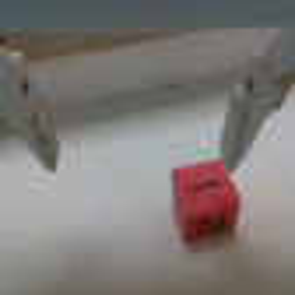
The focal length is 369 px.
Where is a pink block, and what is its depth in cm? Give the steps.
Location: (202, 198)
Edge pixels: (197, 167), (213, 232)
Apparent size = sqrt((213 - 197)**2 + (232 - 167)**2) = 67 px
True size ~ 4.1 cm
Depth = focal length * true size / apparent size = 369 * 4.1 / 67 = 22.6 cm
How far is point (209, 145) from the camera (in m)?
0.284
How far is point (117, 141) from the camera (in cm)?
29.0
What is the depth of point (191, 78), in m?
0.322
